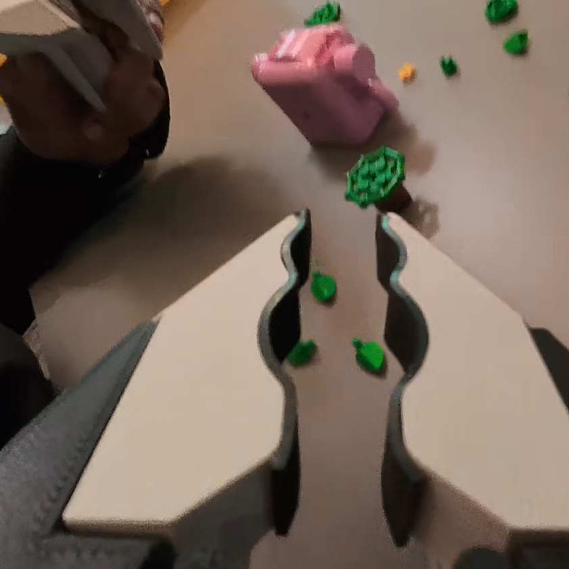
> From this vantage point, how far off is the spot at [117, 313]? Use a full sentence.
The range from the camera to the spot at [117, 313] is 0.335 m.
> From this vantage point, how far off is the pink Lego block near [322, 84]? Use a full sentence.
The range from the camera to the pink Lego block near [322, 84] is 0.242 m.
> From this vantage point, how far off is the spot at [133, 242]? Use a full sentence.
The range from the camera to the spot at [133, 242] is 0.367 m.
> From this vantage point, how far off is the spot at [392, 194]? Use a full sentence.
The range from the camera to the spot at [392, 194] is 0.217 m.
> From this vantage point, how far off is the spot at [178, 101]? Use a full sentence.
The range from the camera to the spot at [178, 101] is 0.438 m.
> From this vantage point, how far off is the spot at [253, 217]? Use a full sentence.
The range from the camera to the spot at [253, 217] is 0.299 m.
